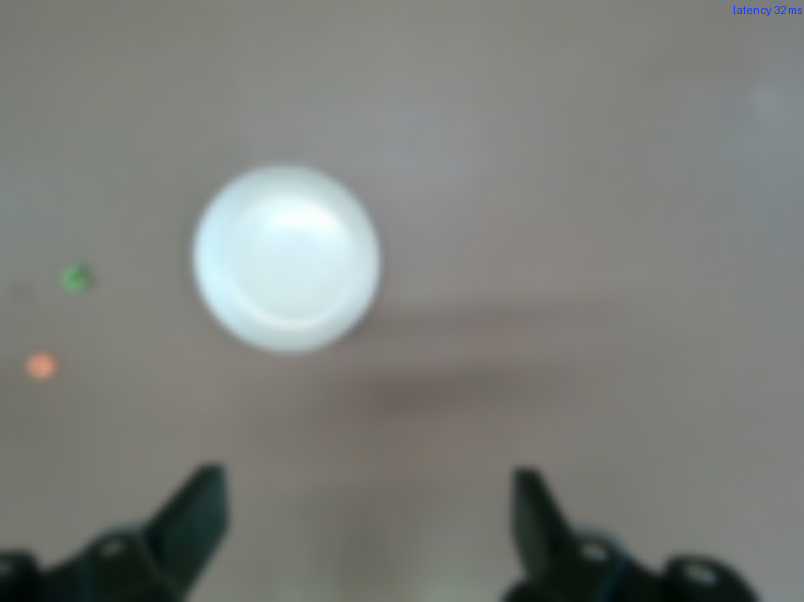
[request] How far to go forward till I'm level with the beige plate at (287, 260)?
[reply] about 38.8 centimetres
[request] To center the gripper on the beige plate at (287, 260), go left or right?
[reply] left
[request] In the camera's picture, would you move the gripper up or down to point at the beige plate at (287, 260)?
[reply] up
